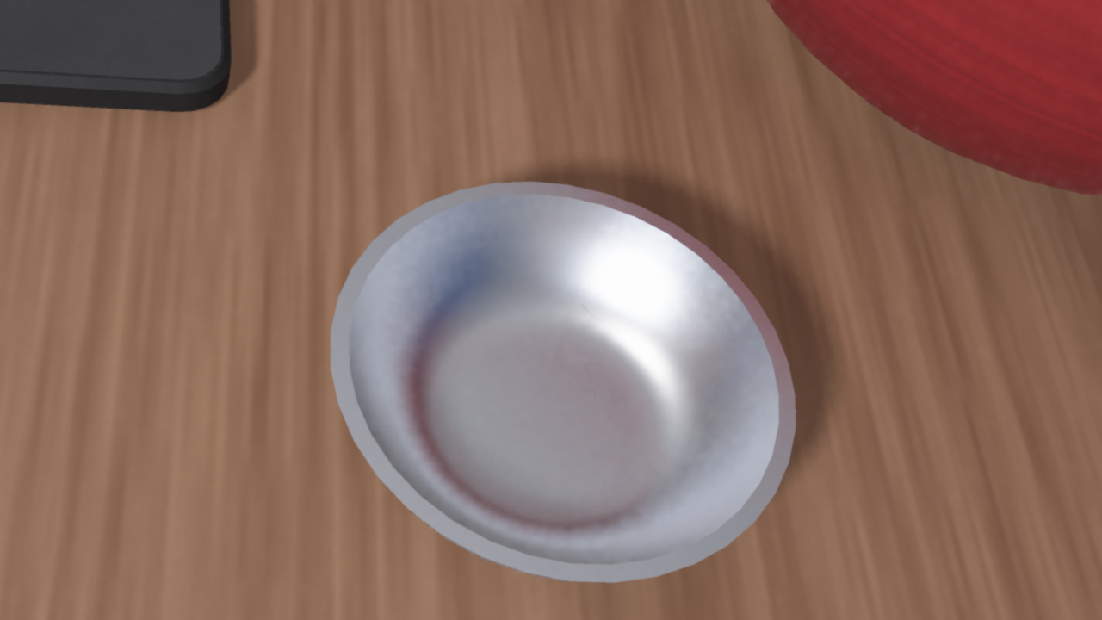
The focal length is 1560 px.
the bowl located at (562, 382) depth (from camera): 10.9 inches
measured depth of the spot at pixel (782, 350): 10.7 inches
depth of the spot at pixel (1011, 140): 11.3 inches
distance camera to the spot at pixel (839, 316): 12.1 inches
